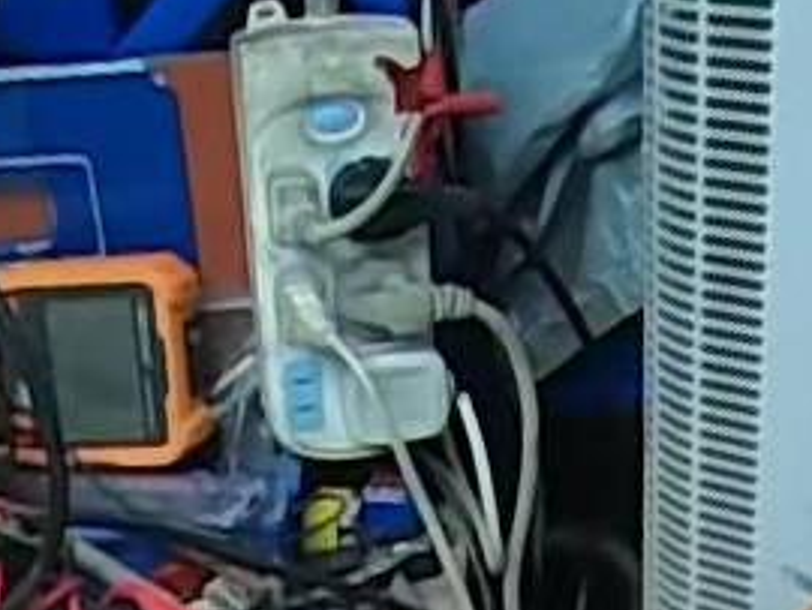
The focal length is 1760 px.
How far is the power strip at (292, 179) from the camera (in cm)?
73.6
